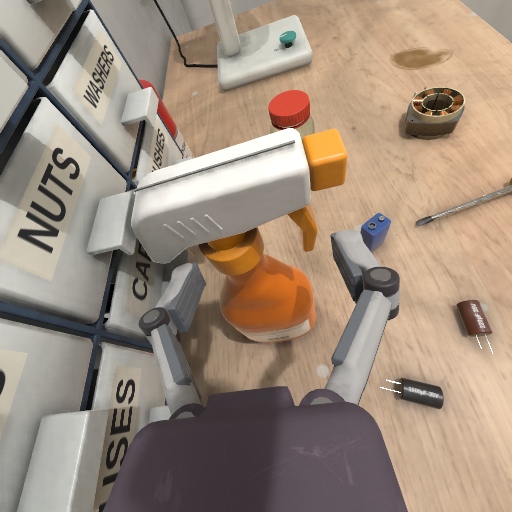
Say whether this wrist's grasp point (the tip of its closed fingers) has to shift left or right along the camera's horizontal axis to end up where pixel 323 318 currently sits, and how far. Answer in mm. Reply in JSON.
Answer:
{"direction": "right", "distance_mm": 69}

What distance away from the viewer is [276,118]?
32.0 centimetres

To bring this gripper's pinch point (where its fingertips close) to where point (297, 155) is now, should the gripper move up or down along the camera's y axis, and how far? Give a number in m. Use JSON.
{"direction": "up", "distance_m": 0.042}

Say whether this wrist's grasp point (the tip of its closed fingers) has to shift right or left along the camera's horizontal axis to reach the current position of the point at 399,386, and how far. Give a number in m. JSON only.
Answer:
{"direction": "right", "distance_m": 0.125}

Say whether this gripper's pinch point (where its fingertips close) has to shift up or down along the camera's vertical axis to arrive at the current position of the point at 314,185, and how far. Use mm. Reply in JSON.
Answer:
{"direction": "up", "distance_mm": 34}

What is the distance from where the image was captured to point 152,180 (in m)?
0.107

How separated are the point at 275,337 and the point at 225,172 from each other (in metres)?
0.193

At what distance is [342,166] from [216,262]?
0.074 meters

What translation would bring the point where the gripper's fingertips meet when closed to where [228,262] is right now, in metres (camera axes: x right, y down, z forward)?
(-0.018, -0.003, 0.001)

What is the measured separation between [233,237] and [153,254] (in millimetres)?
40

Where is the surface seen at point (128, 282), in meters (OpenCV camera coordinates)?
(-0.064, 0.013, 0.131)

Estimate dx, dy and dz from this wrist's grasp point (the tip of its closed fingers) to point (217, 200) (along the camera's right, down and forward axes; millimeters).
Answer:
(-18, -27, -32)

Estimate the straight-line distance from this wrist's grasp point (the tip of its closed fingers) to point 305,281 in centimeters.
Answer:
8.9

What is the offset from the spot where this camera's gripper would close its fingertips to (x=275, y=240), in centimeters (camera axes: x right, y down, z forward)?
(2.2, -2.7, 21.2)

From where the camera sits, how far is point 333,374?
0.071 meters

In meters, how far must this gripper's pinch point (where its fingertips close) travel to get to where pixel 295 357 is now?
0.176

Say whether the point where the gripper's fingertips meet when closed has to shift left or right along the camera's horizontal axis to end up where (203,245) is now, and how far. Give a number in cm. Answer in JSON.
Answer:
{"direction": "left", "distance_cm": 3.2}

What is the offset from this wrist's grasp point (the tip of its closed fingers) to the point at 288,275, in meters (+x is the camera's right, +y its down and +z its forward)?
(0.020, 0.008, 0.061)

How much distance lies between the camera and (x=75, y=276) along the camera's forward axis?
0.332 ft

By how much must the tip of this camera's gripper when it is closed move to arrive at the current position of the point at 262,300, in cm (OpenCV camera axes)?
(0.1, 2.4, 5.1)
